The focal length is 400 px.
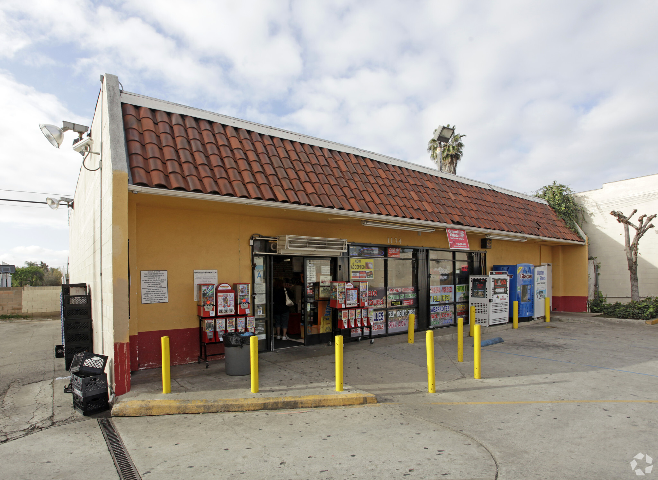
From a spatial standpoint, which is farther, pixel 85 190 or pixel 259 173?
pixel 85 190

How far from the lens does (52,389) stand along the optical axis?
7.20m

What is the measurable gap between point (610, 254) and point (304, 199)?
55.3 feet

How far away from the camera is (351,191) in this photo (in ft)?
31.2

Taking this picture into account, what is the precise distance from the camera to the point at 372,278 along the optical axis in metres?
11.0

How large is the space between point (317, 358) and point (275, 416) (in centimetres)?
316

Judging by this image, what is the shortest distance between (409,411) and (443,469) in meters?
1.71

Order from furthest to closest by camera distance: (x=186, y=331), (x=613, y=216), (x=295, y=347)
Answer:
(x=613, y=216), (x=295, y=347), (x=186, y=331)

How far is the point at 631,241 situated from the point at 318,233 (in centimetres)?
1589

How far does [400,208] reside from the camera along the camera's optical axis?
10172 millimetres

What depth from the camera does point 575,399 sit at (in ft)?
19.9

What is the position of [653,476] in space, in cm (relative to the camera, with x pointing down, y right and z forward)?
(224, 307, 375)

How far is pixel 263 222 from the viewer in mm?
8984

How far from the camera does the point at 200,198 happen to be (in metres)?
6.80

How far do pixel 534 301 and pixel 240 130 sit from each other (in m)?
12.1

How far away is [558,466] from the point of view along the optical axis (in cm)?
397

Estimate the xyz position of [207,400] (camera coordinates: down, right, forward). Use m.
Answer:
(2.29, -1.74, 5.66)

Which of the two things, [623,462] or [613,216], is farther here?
[613,216]

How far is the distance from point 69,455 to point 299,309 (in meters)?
7.17

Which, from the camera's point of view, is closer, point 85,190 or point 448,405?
point 448,405

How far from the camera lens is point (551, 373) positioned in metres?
7.61

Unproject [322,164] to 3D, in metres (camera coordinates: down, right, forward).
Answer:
(-1.86, -0.17, 9.71)

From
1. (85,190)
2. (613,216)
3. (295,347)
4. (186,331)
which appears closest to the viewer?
(186,331)
